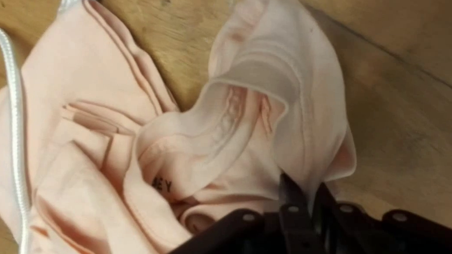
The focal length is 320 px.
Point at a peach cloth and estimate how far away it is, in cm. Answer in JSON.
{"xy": [144, 168], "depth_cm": 18.1}
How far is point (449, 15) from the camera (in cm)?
16.1
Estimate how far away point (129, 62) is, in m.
0.19
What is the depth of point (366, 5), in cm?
16.5
